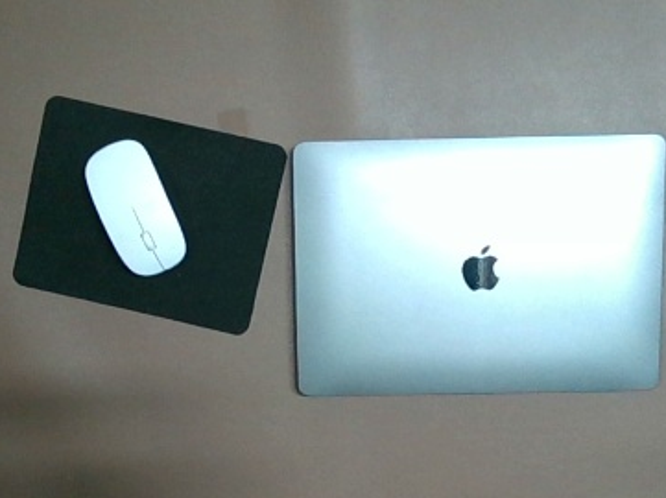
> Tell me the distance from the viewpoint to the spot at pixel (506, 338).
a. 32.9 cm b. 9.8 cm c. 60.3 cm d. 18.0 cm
c
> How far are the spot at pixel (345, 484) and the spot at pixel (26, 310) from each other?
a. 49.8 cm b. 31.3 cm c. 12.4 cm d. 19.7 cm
b
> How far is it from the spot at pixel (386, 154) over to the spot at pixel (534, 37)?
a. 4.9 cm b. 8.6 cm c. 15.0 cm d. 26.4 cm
c
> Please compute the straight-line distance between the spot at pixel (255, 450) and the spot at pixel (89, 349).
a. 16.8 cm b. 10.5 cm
a
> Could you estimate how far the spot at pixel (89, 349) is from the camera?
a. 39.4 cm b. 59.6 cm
b
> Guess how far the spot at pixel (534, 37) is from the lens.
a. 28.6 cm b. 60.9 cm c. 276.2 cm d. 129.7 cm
b
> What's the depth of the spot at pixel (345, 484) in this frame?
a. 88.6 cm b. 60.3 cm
b
